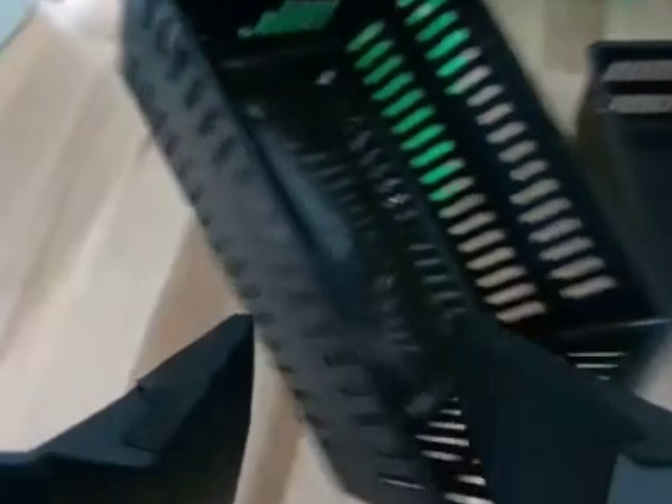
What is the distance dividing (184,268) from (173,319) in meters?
0.028

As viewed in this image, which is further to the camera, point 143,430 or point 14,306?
point 14,306

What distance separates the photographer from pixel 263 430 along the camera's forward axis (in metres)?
0.259

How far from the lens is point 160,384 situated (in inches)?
2.87

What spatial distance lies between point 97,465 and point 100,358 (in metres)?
0.250

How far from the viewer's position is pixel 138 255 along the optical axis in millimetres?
290

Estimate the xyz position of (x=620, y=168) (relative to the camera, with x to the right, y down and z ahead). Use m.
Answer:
(0.146, -0.043, 0.288)

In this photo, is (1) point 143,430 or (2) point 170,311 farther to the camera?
(2) point 170,311

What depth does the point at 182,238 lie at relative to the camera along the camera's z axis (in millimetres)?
294

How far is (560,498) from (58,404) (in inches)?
9.87

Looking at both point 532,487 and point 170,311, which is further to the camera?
point 170,311

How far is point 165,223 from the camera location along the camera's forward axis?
0.298 metres

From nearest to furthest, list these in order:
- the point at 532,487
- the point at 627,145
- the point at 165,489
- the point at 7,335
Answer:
the point at 165,489 < the point at 532,487 < the point at 7,335 < the point at 627,145

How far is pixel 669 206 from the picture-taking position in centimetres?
31.6

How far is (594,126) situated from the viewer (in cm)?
30.8

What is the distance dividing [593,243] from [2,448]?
265 mm

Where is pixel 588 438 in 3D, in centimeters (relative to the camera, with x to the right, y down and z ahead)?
(2.9, 2.2, 6.5)

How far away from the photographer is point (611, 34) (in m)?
0.366

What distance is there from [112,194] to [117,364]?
0.317 ft

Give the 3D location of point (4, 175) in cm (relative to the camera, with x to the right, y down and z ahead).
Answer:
(-19.0, -4.4, 30.4)

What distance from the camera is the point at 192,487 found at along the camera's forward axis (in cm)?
6.5

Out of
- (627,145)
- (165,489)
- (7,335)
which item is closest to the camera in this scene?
(165,489)

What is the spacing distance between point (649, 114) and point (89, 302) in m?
0.336
